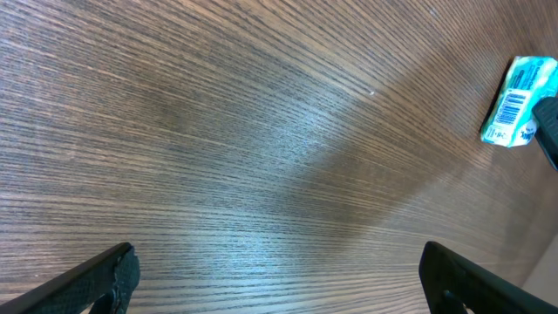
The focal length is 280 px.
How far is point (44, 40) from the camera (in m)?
0.087
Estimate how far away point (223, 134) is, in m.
0.130
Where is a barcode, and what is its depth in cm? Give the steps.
Position in the image: (514, 100)
Endpoints: (503, 123), (518, 94)
Size in pixels = √((518 − 503)² + (123 − 94)²) = 33 px
Real size ≈ 2.6 cm
Distance from the camera = focal length × real size ÷ size in pixels = 280 × 2.6 ÷ 33 = 22.1 cm
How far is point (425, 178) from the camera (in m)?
0.241
